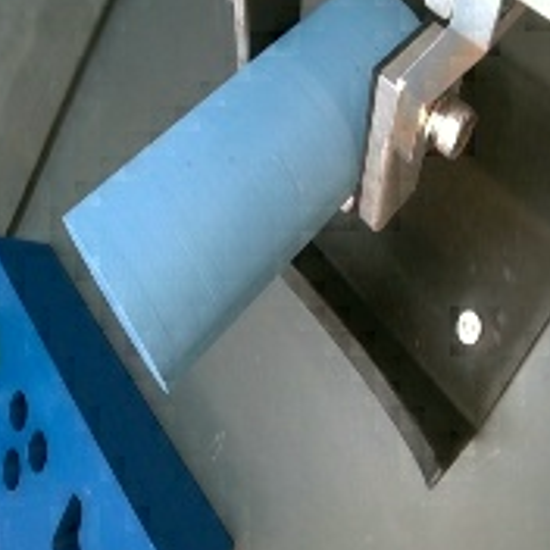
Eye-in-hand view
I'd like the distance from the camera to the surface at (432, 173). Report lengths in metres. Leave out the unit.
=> 0.23
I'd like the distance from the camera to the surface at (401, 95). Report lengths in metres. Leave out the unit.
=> 0.11
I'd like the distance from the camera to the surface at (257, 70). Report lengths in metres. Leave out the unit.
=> 0.14
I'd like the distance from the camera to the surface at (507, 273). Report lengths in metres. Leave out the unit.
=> 0.21
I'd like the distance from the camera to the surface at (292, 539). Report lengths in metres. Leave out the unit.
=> 0.26
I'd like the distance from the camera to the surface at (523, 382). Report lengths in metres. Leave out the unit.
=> 0.21
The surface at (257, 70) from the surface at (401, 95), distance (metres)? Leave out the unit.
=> 0.05
